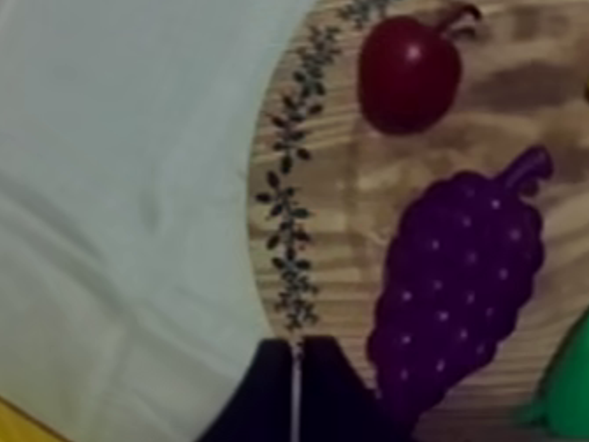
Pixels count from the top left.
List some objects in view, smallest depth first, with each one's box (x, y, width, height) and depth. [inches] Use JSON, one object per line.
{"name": "purple toy grapes", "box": [367, 146, 187, 278], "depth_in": 10.8}
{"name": "red toy cherry", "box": [359, 5, 123, 129], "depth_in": 12.0}

